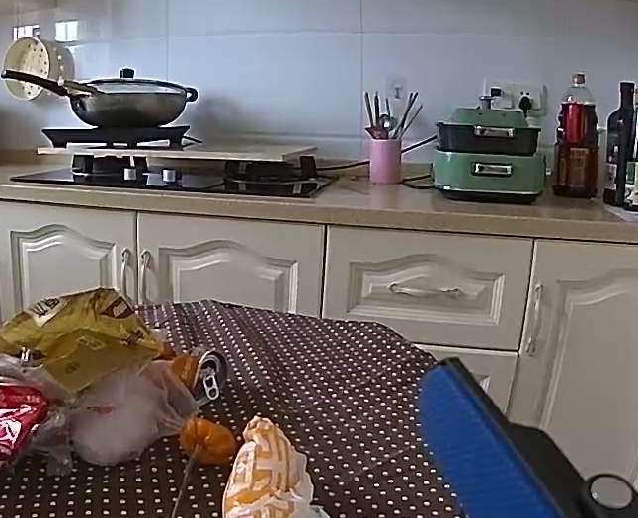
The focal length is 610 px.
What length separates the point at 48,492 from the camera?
370 mm

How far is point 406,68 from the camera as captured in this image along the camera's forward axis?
5.203ft

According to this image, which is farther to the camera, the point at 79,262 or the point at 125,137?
the point at 125,137

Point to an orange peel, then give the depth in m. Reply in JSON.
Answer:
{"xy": [209, 434], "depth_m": 0.422}

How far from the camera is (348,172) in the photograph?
1.631 meters

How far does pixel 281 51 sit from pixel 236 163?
393 millimetres

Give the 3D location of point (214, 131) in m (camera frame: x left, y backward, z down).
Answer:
(0.298, -1.729, -0.368)

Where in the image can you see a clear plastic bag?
(120, 416)

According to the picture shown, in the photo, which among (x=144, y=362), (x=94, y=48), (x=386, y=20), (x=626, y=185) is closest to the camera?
(x=144, y=362)

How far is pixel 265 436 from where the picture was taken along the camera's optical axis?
39.0 centimetres

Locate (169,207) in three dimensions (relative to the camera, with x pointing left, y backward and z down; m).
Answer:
(0.304, -1.221, -0.104)

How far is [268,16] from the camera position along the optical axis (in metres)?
1.632

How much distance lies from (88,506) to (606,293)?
3.303 ft

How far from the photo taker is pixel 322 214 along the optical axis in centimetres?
116.1

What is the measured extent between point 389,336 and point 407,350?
3.8 cm

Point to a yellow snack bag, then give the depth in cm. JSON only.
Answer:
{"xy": [79, 328], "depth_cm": 45.5}

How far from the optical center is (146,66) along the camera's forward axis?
1738 mm

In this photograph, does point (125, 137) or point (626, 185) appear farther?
point (125, 137)

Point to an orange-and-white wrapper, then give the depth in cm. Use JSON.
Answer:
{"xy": [270, 494], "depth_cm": 34.6}

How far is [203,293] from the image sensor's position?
125.0cm
